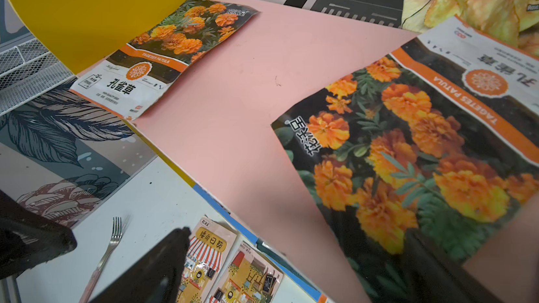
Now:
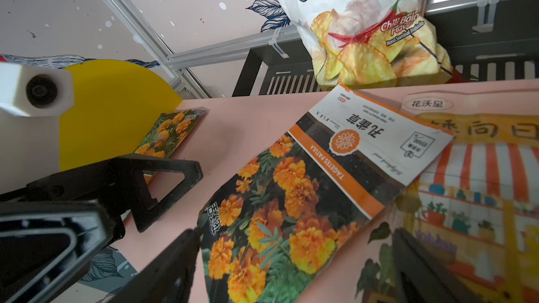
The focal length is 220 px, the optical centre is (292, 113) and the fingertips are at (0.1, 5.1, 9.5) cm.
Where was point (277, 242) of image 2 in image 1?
[416, 179]
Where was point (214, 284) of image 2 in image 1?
[335, 216]
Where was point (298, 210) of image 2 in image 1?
[435, 147]
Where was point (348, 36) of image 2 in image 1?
out of view
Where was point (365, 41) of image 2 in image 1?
out of view
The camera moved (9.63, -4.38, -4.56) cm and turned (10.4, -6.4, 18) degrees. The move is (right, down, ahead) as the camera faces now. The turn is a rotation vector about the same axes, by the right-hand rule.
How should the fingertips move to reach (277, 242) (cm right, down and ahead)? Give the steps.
Match in image 1: (416, 179)
Lens distortion: small
With the camera's turn undone = (416, 179) rotated by (-10.4, 6.4, -18) degrees = (483, 179)
Shift in x = 483 - 277 = 206 px
Pixels from centre = 483 - 292 = 191 px
Depth = (focal length * move right - pixels from centre * move ahead) / shift = (220 * 9.63 - 191 * (-4.56)) / 206 = (2118.6 - (-870.96)) / 206 = 2989.56 / 206 = 14.5 cm
Right of the camera ~ -1.0 cm
Down from the camera ~ 7.9 cm
Offset = (right, down, depth) - fingertips = (-1.0, 7.9, 14.5) - (0.1, 5.1, 9.5) = (-1.1, 2.8, 5.0) cm
Would closing now pinch that exact spot? no
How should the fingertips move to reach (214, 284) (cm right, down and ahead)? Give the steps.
Match in image 1: (335, 216)
Lens distortion: small
With the camera's turn undone = (335, 216) rotated by (-10.4, 6.4, -18) degrees = (408, 248)
Shift in x = 408 - 214 = 194 px
Pixels from centre = 408 - 292 = 116 px
Depth = (focal length * move right - pixels from centre * move ahead) / shift = (220 * 9.63 - 116 * (-4.56)) / 194 = (2118.6 - (-528.96)) / 194 = 2647.56 / 194 = 13.6 cm
Right of the camera ~ -4.9 cm
Down from the camera ~ 9.8 cm
Offset = (right, down, depth) - fingertips = (-4.9, 9.8, 13.6) - (0.1, 5.1, 9.5) = (-5.0, 4.7, 4.1) cm
Would closing now pinch that exact spot? no
